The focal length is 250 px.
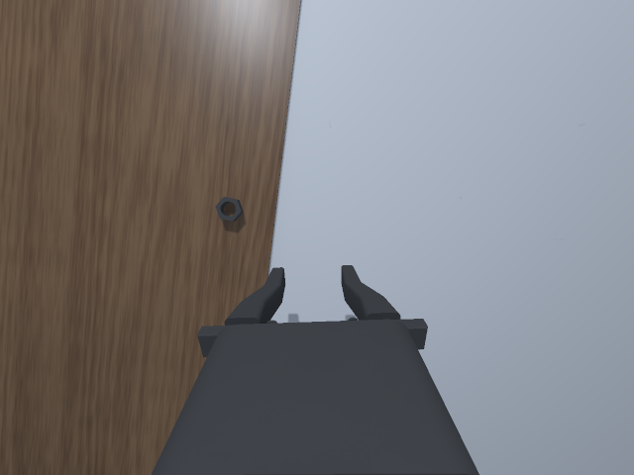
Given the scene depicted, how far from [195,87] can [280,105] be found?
62mm

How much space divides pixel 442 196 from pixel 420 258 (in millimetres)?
54

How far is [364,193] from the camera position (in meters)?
0.199

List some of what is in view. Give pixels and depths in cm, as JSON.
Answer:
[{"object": "nut", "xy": [222, 205], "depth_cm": 18.1}]

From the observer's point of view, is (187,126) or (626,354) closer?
(187,126)

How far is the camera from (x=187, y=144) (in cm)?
18.3

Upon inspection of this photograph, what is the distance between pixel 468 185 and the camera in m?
0.205

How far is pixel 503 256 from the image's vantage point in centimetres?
21.2

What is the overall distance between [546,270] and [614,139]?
126 millimetres

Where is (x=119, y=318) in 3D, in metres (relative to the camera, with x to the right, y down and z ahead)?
(-0.148, 0.060, 0.187)

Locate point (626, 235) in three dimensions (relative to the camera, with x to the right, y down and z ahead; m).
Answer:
(0.273, -0.002, 0.221)

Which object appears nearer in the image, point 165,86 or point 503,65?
point 165,86

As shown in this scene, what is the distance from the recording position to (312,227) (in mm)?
197

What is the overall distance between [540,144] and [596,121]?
0.054 metres

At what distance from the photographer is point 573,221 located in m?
0.215

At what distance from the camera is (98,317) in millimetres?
186

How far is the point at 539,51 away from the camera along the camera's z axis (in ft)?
0.665
